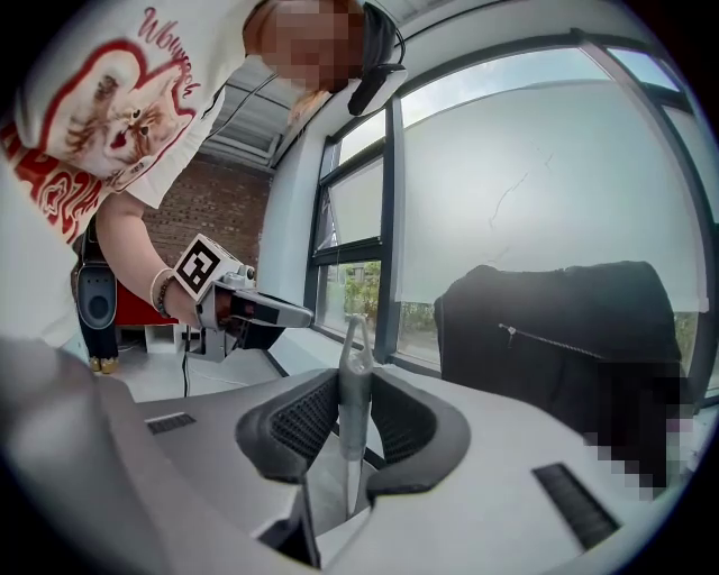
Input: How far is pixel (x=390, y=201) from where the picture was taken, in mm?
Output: Its depth is about 980 mm.
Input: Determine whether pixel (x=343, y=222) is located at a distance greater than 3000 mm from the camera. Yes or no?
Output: no
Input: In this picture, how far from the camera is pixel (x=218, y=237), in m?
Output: Roughly 1.773 m.
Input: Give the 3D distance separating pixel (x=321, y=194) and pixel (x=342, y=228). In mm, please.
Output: I get 533 mm.
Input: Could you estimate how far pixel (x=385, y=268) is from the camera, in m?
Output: Depth: 0.962 m.
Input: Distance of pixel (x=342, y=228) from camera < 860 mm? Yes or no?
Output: no
